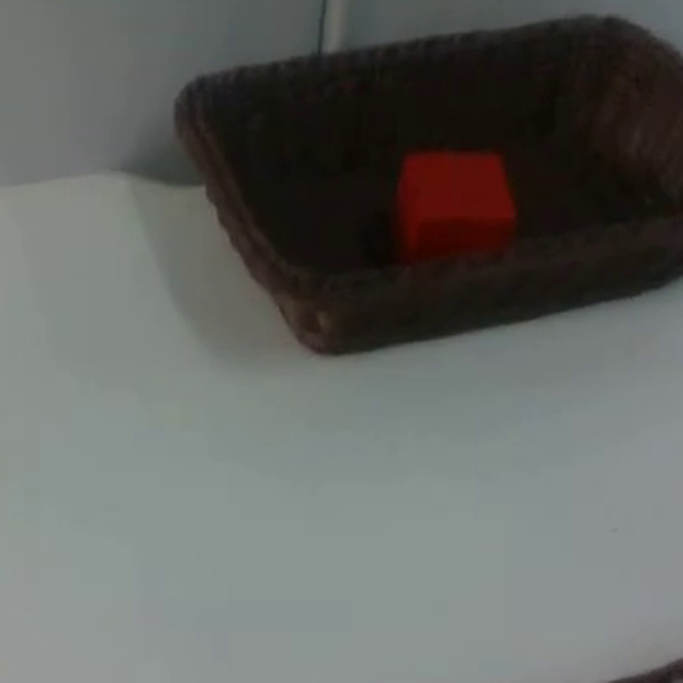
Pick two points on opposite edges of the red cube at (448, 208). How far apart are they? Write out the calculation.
Physical size ≈ 5.8 cm
Edge pixels: (397, 208), (515, 208)
Size in the image = 515 - 397 = 118 px
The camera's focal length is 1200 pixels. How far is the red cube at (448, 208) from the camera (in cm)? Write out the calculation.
Distance from the camera = focal length * physical size / size in the image = 1200 * 5.8 / 118 = 59.0 cm
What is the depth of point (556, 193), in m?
0.695
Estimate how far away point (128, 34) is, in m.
0.658
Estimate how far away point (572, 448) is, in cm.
58.4
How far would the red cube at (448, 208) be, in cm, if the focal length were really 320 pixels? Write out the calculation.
Distance from the camera = focal length * physical size / size in the image = 320 * 5.8 / 118 = 15.7 cm
